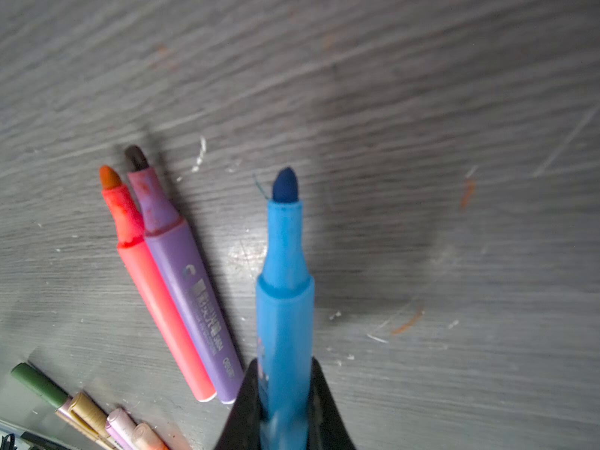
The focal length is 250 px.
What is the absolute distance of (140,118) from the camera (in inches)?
2.99

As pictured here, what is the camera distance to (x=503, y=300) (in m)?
0.079

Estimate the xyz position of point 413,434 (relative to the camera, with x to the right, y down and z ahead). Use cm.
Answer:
(5.4, 9.4, 12.4)

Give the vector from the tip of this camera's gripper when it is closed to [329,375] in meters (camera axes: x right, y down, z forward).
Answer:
(0.021, 0.015, 0.025)

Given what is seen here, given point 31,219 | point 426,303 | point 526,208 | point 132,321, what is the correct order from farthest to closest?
point 132,321, point 31,219, point 426,303, point 526,208

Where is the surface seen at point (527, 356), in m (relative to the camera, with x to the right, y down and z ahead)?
(0.074, 0.040, 0.086)

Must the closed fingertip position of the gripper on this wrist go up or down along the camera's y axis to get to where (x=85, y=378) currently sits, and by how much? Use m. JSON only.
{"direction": "down", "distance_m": 0.077}

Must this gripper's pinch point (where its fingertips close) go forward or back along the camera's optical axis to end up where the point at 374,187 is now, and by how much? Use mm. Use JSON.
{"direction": "back", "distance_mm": 23}

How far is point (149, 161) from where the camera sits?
8.3 cm

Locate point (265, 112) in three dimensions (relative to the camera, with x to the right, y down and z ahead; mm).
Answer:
(-10, -28, 67)

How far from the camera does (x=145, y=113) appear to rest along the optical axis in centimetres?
7.5

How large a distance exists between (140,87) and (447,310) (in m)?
0.115

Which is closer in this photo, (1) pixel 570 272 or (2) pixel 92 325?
(1) pixel 570 272

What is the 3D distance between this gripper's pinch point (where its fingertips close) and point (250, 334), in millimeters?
30

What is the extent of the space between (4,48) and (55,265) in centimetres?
10.1

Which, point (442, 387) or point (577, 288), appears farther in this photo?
point (442, 387)

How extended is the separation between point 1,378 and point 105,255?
38.7 cm

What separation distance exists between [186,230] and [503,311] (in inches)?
4.13

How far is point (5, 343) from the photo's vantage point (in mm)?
222

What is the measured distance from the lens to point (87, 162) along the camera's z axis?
0.293ft

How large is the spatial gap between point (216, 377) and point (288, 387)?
66 mm

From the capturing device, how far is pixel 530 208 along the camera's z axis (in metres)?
0.065

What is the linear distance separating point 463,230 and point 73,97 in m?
0.125

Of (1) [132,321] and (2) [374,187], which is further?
(1) [132,321]

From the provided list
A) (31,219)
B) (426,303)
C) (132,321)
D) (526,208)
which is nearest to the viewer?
(526,208)

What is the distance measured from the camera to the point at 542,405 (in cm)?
9.5

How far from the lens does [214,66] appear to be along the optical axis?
6.5cm
